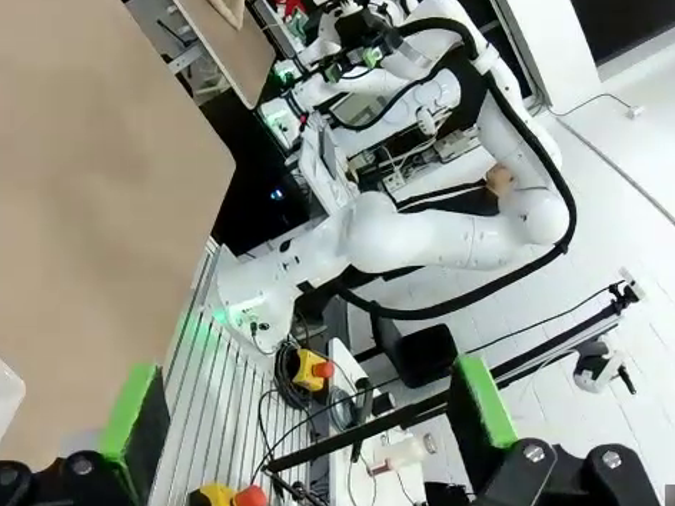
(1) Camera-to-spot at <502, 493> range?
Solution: 0.3 feet
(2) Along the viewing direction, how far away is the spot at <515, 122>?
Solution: 2.9 feet
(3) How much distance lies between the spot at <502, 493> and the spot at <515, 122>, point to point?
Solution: 2.9 feet
